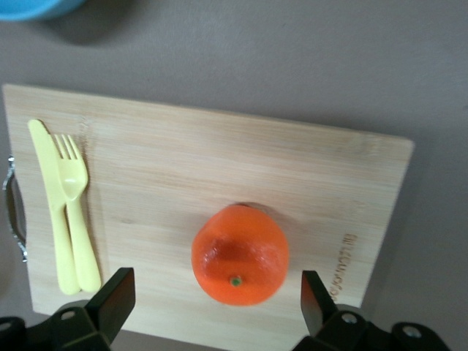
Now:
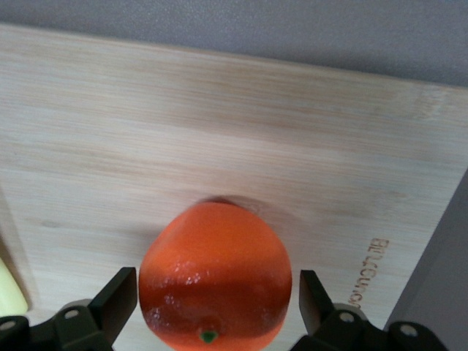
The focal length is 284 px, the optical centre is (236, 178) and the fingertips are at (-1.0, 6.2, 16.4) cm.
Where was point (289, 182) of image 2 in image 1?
[287, 193]
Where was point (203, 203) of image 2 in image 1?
[232, 205]
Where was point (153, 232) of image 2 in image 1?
[196, 227]
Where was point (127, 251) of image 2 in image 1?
[177, 242]
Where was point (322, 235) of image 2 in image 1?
[310, 231]
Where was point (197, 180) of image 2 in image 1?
[227, 191]
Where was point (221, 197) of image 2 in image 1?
[243, 203]
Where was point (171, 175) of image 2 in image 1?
[211, 188]
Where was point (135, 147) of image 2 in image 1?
[190, 170]
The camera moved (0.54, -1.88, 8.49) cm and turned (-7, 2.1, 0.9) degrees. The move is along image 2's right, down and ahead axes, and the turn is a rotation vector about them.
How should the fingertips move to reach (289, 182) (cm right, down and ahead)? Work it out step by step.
Match in image 1: (287, 193)
Lens distortion: small
Without the rotation = (287, 193) rotated by (7, -2.1, -0.9) degrees = (276, 158)
Shift in y = 158 - 182 = -24 px
Pixels from centre = 158 - 178 = -20 px
Depth = (focal length * move down - pixels from centre * move ahead) / shift = (284 * (-1.88) - (-20) * 8.49) / (-24) = (-533.92 - (-169.8)) / (-24) = -364.12 / (-24) = 15.2 cm
Right of the camera = (x - centre x) * depth / focal length = (289 - 236) * 15.2 / 284 = 2.8 cm
Down from the camera = (y - centre y) * depth / focal length = (182 - 178) * 15.2 / 284 = 0.2 cm
From the fingertips = (right, down, depth) - fingertips = (2.8, 0.2, 15.2) - (-1.0, 6.2, 16.4) = (3.8, -6.0, -1.2) cm
Is that point where the fingertips would close? no
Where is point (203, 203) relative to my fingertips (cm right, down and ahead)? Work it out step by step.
Match in image 1: (232, 205)
Lens distortion: small
Without the rotation = (232, 205) rotated by (7, -2.1, -0.9) degrees = (222, 170)
Shift in y = 170 - 203 = -33 px
Pixels from centre = 170 - 178 = -8 px
Depth = (focal length * move down - pixels from centre * move ahead) / shift = (284 * (-1.88) - (-8) * 8.49) / (-33) = (-533.92 - (-67.92)) / (-33) = -466 / (-33) = 14.1 cm
Right of the camera = (x - centre x) * depth / focal length = (203 - 236) * 14.1 / 284 = -1.6 cm
Down from the camera = (y - centre y) * depth / focal length = (203 - 178) * 14.1 / 284 = 1.2 cm
From the fingertips = (right, down, depth) - fingertips = (-1.6, 1.2, 14.1) - (-1.0, 6.2, 16.4) = (-0.6, -5.0, -2.3) cm
Is that point where the fingertips would close? no
